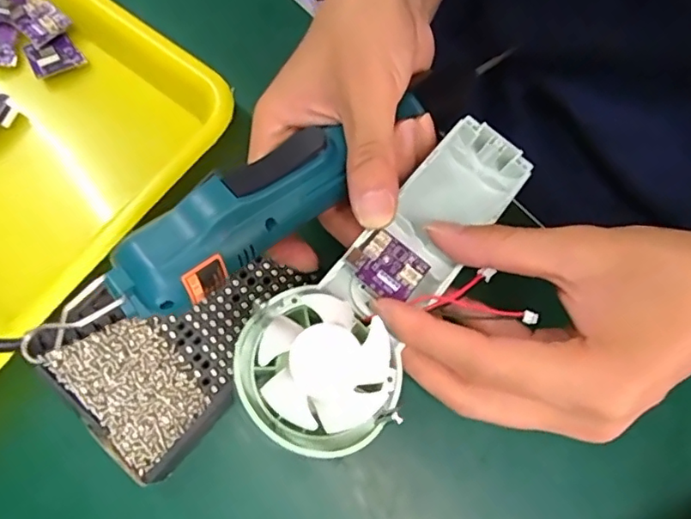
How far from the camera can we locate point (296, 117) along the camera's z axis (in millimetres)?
254

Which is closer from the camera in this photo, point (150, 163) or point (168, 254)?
point (168, 254)

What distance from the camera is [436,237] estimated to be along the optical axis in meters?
0.235

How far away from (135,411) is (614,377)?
8.39 inches

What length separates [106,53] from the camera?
1.117 feet

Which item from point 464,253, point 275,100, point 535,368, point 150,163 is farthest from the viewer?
point 150,163

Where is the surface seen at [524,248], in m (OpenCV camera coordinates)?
(0.072, -0.004, 0.220)

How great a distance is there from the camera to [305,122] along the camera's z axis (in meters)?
0.254

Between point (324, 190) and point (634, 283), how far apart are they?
0.421 feet

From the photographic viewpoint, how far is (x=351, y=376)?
0.199 m

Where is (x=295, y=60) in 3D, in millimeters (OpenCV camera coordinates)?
(-24, -94, 262)

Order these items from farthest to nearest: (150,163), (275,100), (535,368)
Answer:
(150,163) > (275,100) > (535,368)

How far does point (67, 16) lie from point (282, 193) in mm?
220

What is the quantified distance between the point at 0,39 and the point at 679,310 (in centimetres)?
39.0

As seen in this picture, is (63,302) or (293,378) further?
(63,302)

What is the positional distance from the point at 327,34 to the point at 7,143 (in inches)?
8.25

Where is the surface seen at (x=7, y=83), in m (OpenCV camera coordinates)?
(-0.207, -0.107, 0.340)

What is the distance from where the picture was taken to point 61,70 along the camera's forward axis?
0.337 meters

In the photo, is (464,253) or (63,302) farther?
(63,302)

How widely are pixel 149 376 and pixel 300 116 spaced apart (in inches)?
5.83

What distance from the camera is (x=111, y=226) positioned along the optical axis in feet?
0.945

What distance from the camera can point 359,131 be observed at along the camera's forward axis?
0.770 ft

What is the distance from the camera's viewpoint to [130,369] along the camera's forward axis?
0.909 feet
